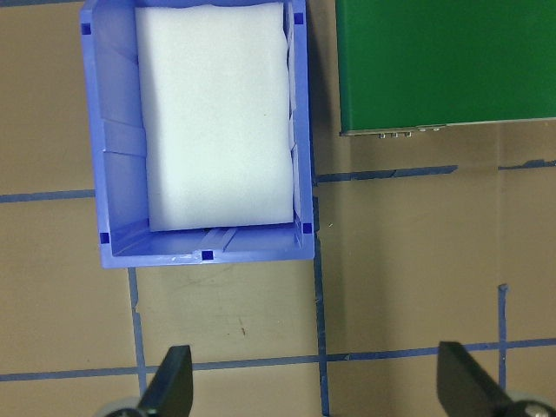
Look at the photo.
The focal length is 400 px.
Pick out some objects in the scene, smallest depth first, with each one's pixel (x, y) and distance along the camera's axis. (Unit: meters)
- blue plastic bin: [108, 27]; 0.394 m
- green box: [407, 64]; 0.428 m
- white foam sheet: [215, 88]; 0.469 m

